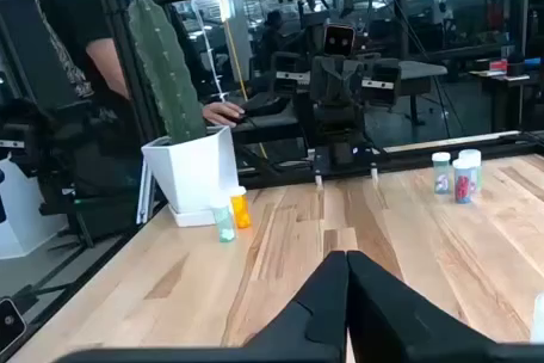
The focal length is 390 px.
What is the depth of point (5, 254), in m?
2.643
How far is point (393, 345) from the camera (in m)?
0.062
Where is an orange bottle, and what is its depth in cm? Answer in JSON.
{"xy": [238, 192], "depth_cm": 58.3}
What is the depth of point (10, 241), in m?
2.614
